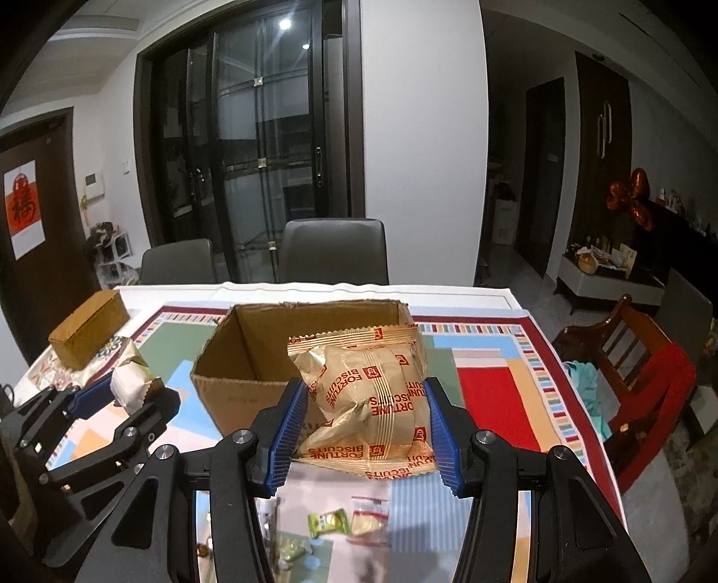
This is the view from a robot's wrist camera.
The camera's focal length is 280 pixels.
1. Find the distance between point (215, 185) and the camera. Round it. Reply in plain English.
Around 1.4 m.
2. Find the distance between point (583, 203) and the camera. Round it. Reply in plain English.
Around 1.7 m.
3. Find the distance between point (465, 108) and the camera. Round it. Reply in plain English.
Around 1.0 m.
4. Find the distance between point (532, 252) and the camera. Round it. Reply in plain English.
Around 2.7 m.
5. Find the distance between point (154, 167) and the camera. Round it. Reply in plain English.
Around 1.4 m.
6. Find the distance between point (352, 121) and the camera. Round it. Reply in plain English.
Around 1.1 m.
